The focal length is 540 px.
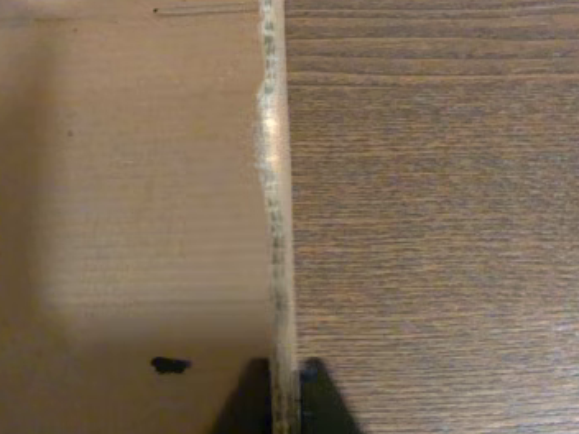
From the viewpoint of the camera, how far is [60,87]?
18.8 centimetres

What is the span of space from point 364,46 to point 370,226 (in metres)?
0.063

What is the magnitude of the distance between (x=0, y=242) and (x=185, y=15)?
0.101 m

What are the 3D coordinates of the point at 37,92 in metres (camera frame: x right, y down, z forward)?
(-0.090, -0.044, 0.189)

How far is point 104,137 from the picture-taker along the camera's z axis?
0.604ft

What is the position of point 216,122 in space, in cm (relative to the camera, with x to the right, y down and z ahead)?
(-2.5, -3.2, 18.2)

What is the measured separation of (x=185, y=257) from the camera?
0.574ft

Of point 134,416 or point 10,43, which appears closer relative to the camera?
point 134,416

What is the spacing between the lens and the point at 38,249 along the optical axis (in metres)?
0.179

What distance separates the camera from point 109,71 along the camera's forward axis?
18.8cm

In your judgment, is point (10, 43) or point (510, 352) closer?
point (510, 352)

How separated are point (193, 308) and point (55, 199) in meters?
0.061

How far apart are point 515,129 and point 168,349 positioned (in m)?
0.133

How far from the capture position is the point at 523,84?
176 millimetres

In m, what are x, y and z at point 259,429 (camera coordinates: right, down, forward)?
(-0.004, 0.027, 0.068)

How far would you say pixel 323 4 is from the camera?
7.33 inches

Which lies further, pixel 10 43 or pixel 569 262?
pixel 10 43

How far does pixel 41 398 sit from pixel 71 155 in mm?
80

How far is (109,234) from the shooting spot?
178 mm

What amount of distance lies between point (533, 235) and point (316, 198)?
7.0 cm

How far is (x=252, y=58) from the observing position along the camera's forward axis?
0.608 ft
